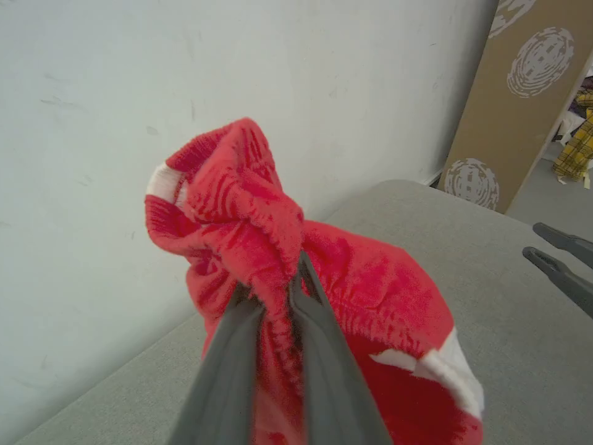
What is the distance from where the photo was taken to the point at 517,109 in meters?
0.897

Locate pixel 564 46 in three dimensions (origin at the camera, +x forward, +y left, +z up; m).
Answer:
(0.747, -0.667, 0.439)

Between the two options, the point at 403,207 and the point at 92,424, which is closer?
the point at 92,424

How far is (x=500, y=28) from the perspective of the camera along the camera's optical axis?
0.824m

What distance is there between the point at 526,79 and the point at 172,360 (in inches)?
43.13

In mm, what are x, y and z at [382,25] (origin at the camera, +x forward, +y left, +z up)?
(616, -170, 394)

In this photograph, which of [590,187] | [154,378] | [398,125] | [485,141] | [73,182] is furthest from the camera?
[590,187]

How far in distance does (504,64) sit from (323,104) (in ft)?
2.088

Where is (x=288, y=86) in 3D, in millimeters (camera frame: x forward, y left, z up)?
(518, 14, 229)

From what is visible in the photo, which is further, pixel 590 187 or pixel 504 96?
pixel 590 187

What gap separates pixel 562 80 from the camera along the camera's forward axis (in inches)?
30.97

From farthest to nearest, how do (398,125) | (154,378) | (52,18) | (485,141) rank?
(485,141) → (398,125) → (154,378) → (52,18)

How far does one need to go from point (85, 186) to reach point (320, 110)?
0.421 metres

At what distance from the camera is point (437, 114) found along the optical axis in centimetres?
97.5

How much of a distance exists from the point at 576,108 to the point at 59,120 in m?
1.656

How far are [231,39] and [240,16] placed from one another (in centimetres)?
3.2

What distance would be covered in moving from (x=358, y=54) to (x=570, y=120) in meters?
1.130

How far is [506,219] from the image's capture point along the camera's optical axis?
1.936 feet

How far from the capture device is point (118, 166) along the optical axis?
381 millimetres

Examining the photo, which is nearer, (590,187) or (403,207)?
(403,207)

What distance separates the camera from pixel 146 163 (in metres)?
0.404

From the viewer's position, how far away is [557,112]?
2.715 feet

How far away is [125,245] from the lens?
1.418ft
